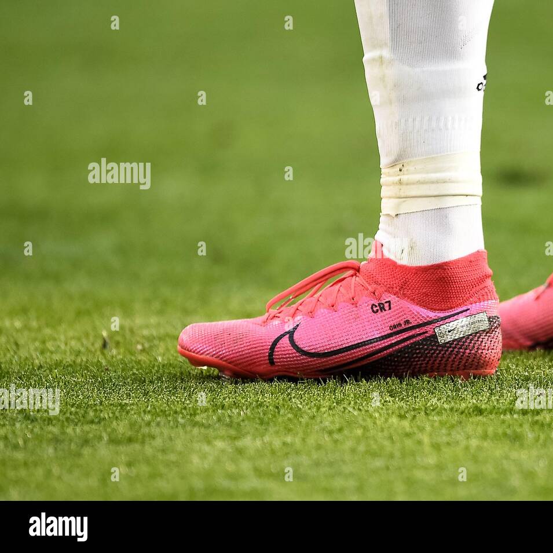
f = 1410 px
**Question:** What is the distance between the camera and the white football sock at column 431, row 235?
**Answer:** 123.8 centimeters

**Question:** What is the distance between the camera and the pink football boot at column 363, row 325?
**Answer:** 125.6 centimeters

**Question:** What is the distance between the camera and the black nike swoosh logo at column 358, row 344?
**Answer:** 125.2 centimeters

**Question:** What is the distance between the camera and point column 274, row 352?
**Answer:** 125.9 centimeters

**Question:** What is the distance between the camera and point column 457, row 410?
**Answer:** 114.1 centimeters

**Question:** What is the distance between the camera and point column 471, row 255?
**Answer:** 125.2 centimeters

